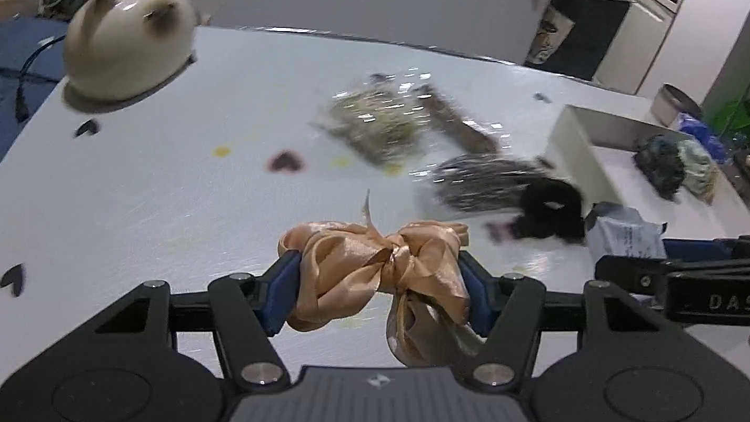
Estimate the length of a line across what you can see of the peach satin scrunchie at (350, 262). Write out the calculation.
Real size ~ 5.4 cm
Edge pixels: (300, 287), (461, 278)
Apparent size = sqrt((461 - 300)**2 + (287 - 278)**2) = 161 px
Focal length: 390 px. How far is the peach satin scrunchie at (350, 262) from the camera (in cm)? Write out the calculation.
Distance = focal length * real size / apparent size = 390 * 5.4 / 161 = 13.1 cm
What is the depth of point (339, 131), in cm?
40.4
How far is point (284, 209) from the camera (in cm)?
31.4
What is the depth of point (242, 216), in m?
0.30
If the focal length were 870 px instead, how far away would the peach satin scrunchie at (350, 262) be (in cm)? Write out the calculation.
Distance = focal length * real size / apparent size = 870 * 5.4 / 161 = 29.2 cm
